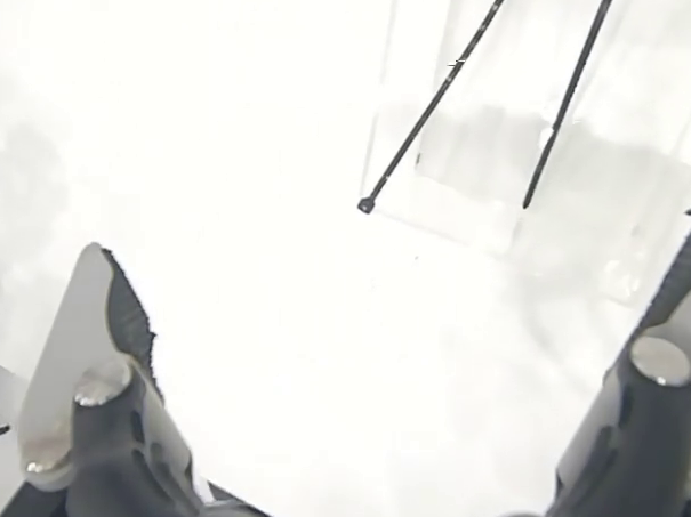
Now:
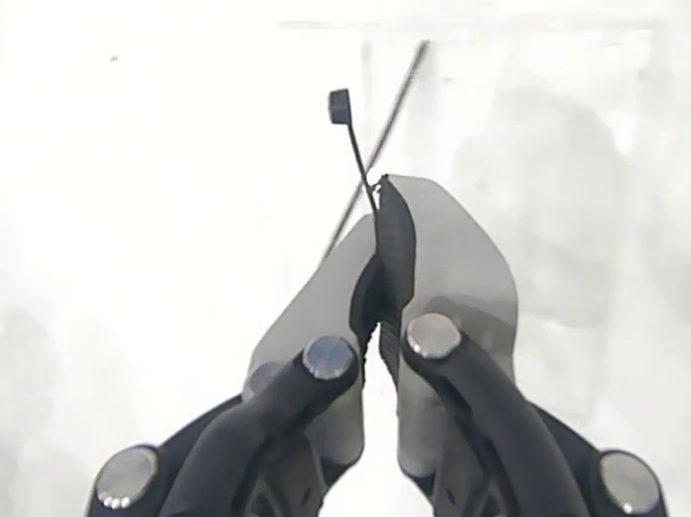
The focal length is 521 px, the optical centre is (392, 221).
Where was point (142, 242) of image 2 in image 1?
[190, 73]
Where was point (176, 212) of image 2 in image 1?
[238, 46]
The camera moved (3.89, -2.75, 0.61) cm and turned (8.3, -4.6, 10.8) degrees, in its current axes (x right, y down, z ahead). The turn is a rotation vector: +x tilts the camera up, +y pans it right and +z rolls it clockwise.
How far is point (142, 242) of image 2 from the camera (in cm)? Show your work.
In image 1: (190, 73)
Lens distortion: small
Corrected for the turn = (190, 73) rotated by (-8.3, 4.6, -10.8) degrees = (225, 189)
Shift in x = 225 − 142 = 83 px
Pixels from centre = 225 − 392 = -167 px
Depth = (focal length × move right − pixels from centre × move ahead) / shift = (521 × 3.89 − (-167) × 0.61) / 83 = (2026.69 − (-101.87)) / 83 = 2128.56 / 83 = 25.6 cm
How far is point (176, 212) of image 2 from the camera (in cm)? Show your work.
In image 1: (238, 46)
Lens distortion: small
Corrected for the turn = (238, 46) rotated by (-8.3, 4.6, -10.8) degrees = (265, 155)
Shift in x = 265 − 176 = 89 px
Pixels from centre = 265 − 392 = -127 px
Depth = (focal length × move right − pixels from centre × move ahead) / shift = (521 × 3.89 − (-127) × 0.61) / 89 = (2026.69 − (-77.47)) / 89 = 2104.16 / 89 = 23.6 cm
